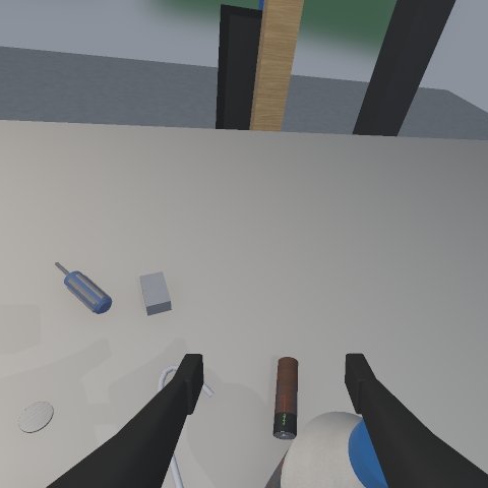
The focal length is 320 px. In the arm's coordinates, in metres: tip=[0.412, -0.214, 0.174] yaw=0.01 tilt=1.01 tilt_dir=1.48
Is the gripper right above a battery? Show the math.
Battery: pixel (286, 399)
Where the gripper would land if lowered vertically: (237, 475)
Gap right in the picture ≈ 0.039 m
Gap up in the picture ≈ 0.057 m
Picture right, in the arm's axes = (cos(yaw), sin(yaw)) = (cos(0.01), sin(0.01)) = (1.000, 0.010)
Picture up, in the arm's axes = (-sin(yaw), cos(yaw)) = (-0.010, 1.000)
Move = gap right × picture right + gap up × picture up = 0.039 × (1.000, 0.010) + 0.057 × (-0.010, 1.000) = (0.038, 0.057) m
New position = tip + move = (0.412, -0.214) + (0.038, 0.057) = (0.450, -0.157) m
Length of the move = √(0.038² + 0.057²) = 0.069 m
Lined up (within 0.02 m)? 0.069 ≥ 0.02, so no
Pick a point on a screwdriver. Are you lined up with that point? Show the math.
Screwdriver: pixel (86, 291)
Where the gripper would land if lowered vertically: (237, 475)
Gap right in the picture ≈ -0.178 m
Gap up in the picture ≈ 0.156 m
Picture right, in the arm's axes = (cos(yaw), sin(yaw)) = (cos(0.01), sin(0.01)) = (1.000, 0.010)
Picture up, in the arm's axes = (-sin(yaw), cos(yaw)) = (-0.010, 1.000)
Move = gap right × picture right + gap up × picture up = -0.178 × (1.000, 0.010) + 0.156 × (-0.010, 1.000) = (-0.180, 0.154) m
New position = tip + move = (0.412, -0.214) + (-0.180, 0.154) = (0.232, -0.060) m
Length of the move = √((-0.180)² + 0.154²) = 0.237 m
Lined up (within 0.02 m)? 0.237 ≥ 0.02, so no
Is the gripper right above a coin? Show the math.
Coin: pixel (36, 417)
Where the gripper would land if lowered vertically: (237, 475)
Gap right in the picture ≈ -0.174 m
Gap up in the picture ≈ 0.035 m
Picture right, in the arm's axes = (cos(yaw), sin(yaw)) = (cos(0.01), sin(0.01)) = (1.000, 0.010)
Picture up, in the arm's axes = (-sin(yaw), cos(yaw)) = (-0.010, 1.000)
Move = gap right × picture right + gap up × picture up = -0.174 × (1.000, 0.010) + 0.035 × (-0.010, 1.000) = (-0.174, 0.033) m
New position = tip + move = (0.412, -0.214) + (-0.174, 0.033) = (0.238, -0.181) m
Length of the move = √((-0.174)² + 0.033²) = 0.177 m
Lined up (within 0.02 m)? 0.177 ≥ 0.02, so no
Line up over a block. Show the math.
Block: pixel (156, 293)
Where the gripper would land if lowered vertically: (237, 475)
Gap right in the picture ≈ -0.107 m
Gap up in the picture ≈ 0.164 m
Picture right, in the arm's axes = (cos(yaw), sin(yaw)) = (cos(0.01), sin(0.01)) = (1.000, 0.010)
Picture up, in the arm's axes = (-sin(yaw), cos(yaw)) = (-0.010, 1.000)
Move = gap right × picture right + gap up × picture up = -0.107 × (1.000, 0.010) + 0.164 × (-0.010, 1.000) = (-0.109, 0.163) m
New position = tip + move = (0.412, -0.214) + (-0.109, 0.163) = (0.303, -0.051) m
Length of the move = √((-0.109)² + 0.163²) = 0.196 m
Lined up before moving (within 0.02 m)? 0.196 ≥ 0.02, so no
